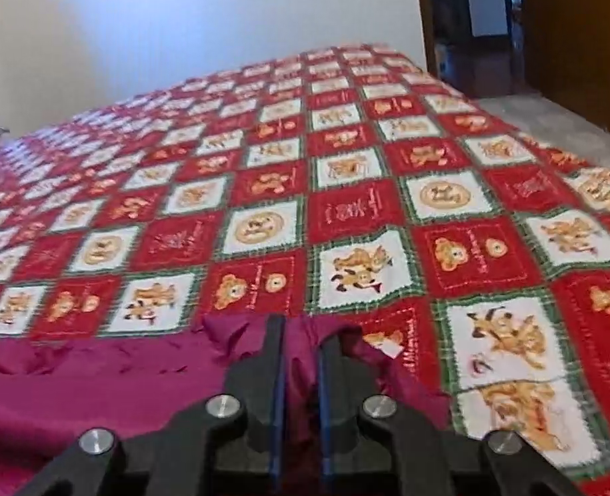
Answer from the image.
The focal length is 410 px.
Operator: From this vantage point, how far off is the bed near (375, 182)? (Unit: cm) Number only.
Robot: 45
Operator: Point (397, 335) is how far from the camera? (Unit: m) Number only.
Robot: 0.27
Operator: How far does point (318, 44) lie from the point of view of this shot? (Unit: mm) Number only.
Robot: 2030
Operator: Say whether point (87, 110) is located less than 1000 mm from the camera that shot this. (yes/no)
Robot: No
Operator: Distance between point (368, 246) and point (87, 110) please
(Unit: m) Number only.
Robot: 2.33
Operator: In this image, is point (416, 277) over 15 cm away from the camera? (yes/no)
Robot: Yes
